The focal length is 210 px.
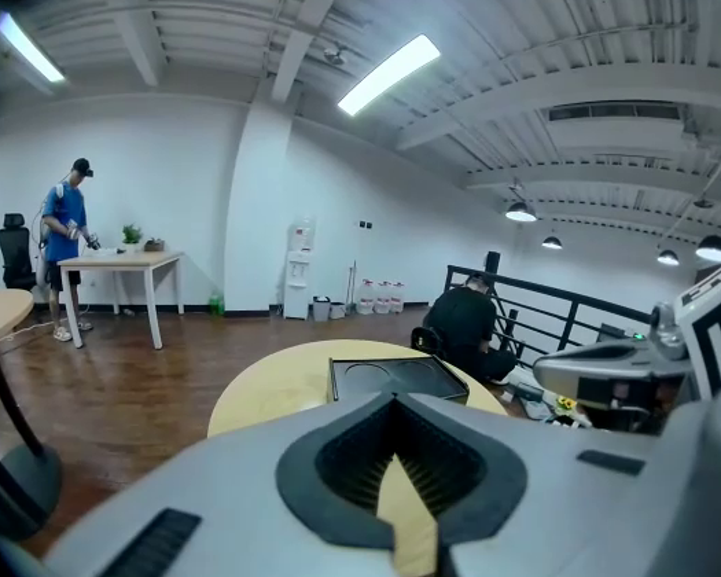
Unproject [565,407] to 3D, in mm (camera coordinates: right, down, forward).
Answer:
(1523, 931, 988)

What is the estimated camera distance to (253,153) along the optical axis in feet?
6.729

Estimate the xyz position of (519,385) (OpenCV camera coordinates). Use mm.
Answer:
(1375, 871, 1400)

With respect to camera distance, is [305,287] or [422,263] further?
[422,263]

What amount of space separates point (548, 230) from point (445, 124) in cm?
451.4

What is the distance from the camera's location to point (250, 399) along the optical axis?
36.2 cm

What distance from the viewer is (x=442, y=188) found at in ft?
11.550

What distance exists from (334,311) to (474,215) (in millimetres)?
3679

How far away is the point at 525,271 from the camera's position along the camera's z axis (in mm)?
4708

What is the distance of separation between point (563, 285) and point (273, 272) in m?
6.419

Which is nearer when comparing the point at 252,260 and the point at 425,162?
the point at 252,260

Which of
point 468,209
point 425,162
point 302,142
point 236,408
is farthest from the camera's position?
point 468,209

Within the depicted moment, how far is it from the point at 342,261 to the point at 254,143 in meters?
1.898

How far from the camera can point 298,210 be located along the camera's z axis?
260.6 cm

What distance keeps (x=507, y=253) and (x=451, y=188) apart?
3.061 metres

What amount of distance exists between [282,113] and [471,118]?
2208 millimetres

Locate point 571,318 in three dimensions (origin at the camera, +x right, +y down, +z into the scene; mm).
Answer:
(1696, 244, 1161)

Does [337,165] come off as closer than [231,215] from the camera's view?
No

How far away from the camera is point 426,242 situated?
3648 mm

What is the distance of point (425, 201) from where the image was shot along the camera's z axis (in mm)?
3424

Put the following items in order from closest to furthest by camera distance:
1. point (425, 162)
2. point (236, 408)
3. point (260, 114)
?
point (236, 408)
point (260, 114)
point (425, 162)

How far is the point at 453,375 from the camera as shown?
0.376 metres

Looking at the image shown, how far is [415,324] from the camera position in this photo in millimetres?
2991
